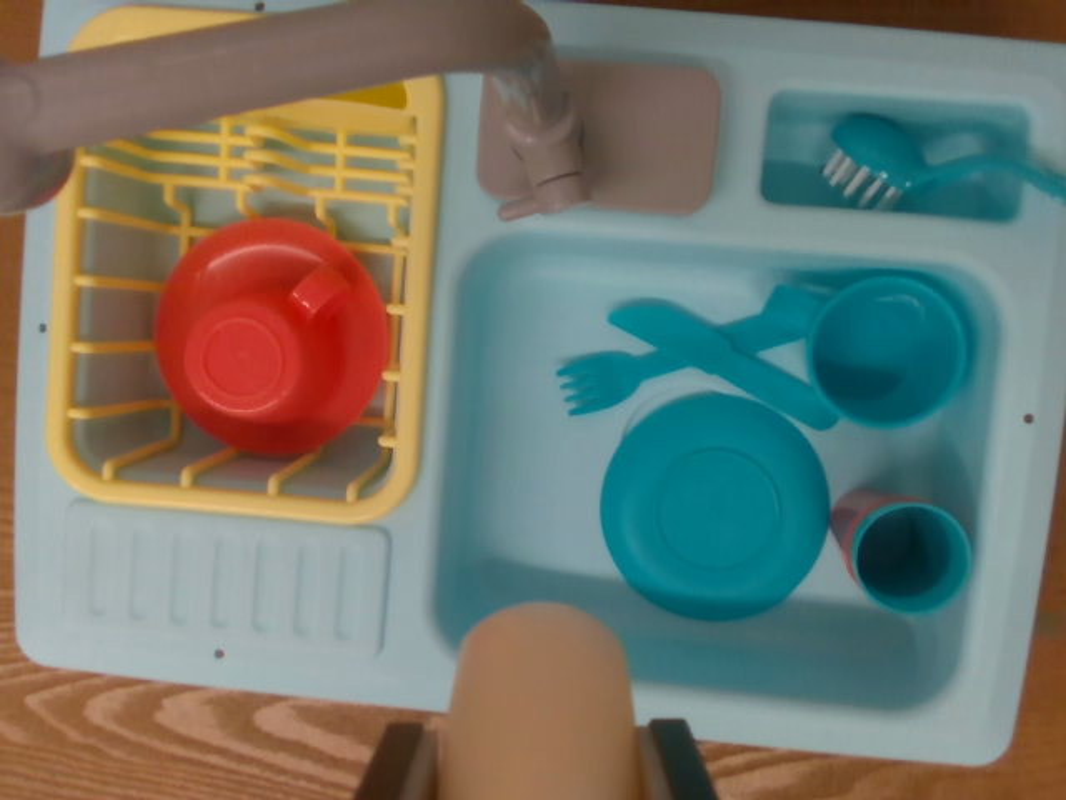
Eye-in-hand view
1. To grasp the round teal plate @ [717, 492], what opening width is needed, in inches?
3.8
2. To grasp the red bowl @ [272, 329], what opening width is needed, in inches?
3.8
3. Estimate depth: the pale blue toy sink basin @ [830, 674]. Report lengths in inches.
16.6
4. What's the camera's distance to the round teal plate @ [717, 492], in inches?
17.1
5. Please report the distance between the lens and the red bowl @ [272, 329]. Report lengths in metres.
0.396
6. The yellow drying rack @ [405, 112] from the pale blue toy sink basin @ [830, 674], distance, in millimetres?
279
